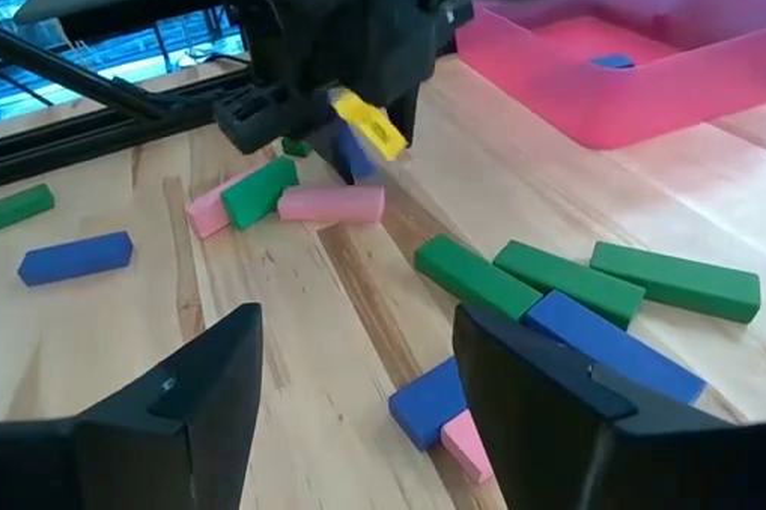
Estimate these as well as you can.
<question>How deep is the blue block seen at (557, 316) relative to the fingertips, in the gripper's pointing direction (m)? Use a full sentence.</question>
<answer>The remaining forward travel before the fingers are even with the blue block seen at (557, 316) is 0.119 m.</answer>
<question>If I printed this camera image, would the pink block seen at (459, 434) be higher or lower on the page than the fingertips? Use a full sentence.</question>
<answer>The pink block seen at (459, 434) is lower in the camera image.</answer>
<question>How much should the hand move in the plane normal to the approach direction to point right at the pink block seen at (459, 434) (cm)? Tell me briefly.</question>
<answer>Move the gripper 4.6 cm right and 9.4 cm down.</answer>
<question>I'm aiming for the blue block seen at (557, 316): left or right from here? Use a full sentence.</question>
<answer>The side of the gripper that the blue block seen at (557, 316) is on is the right.</answer>
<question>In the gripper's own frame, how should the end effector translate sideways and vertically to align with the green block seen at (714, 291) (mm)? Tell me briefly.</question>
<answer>Move the gripper 182 mm right and 53 mm down.</answer>
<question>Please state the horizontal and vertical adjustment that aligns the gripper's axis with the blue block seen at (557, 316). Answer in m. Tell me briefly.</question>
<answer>The gripper should go 0.104 m right and 0.066 m down.</answer>
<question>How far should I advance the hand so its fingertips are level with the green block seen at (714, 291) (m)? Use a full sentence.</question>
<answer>To be level with the green block seen at (714, 291), the gripper must still advance 0.122 m.</answer>
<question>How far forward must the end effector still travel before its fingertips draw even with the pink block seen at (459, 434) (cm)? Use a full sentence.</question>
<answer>Counting only the direction the gripper points, the pink block seen at (459, 434) is ahead of the jaw tips by 7.0 cm.</answer>
